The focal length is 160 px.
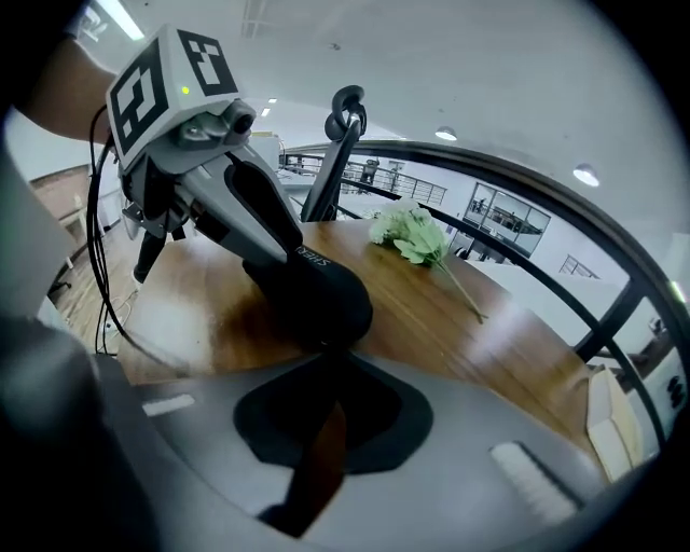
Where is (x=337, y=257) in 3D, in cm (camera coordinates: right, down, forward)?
(-0.4, -2.4, 26.7)

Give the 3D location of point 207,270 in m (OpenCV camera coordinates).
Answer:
(-0.181, -0.002, 0.186)

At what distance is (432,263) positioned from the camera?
0.930ft

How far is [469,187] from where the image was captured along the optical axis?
3.988m

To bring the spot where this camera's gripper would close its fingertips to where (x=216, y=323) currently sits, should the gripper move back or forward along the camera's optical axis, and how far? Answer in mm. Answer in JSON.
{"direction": "forward", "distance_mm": 24}

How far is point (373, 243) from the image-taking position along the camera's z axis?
0.333 m

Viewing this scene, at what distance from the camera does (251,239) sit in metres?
0.105

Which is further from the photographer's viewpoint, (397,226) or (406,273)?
(397,226)

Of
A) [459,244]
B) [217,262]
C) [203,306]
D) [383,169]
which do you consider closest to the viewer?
[203,306]

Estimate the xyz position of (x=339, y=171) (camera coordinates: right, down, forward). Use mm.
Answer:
(-4, -266, 395)

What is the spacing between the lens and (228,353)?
112 millimetres

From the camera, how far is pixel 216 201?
0.274 feet

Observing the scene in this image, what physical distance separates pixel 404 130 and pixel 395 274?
4895 millimetres

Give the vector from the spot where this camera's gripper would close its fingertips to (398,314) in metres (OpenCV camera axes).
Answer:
(0.075, -0.003, 0.076)

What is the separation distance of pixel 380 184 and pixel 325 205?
4.456 metres

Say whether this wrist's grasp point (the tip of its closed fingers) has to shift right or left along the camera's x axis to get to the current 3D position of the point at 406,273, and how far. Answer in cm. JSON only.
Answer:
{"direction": "right", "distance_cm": 11.6}

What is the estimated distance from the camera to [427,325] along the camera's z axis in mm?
174

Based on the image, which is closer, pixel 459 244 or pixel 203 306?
pixel 203 306

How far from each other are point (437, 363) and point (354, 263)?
176 mm

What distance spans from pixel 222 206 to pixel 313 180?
999 mm

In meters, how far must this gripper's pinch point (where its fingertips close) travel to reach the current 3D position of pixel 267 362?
0.056

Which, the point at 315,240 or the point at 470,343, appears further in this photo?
the point at 315,240

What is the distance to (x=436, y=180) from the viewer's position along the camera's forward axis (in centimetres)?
457.3

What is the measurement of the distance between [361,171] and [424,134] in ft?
6.575

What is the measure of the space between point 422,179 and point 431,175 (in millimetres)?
444

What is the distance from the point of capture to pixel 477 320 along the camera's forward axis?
0.186m

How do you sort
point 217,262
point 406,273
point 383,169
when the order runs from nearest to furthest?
1. point 217,262
2. point 406,273
3. point 383,169
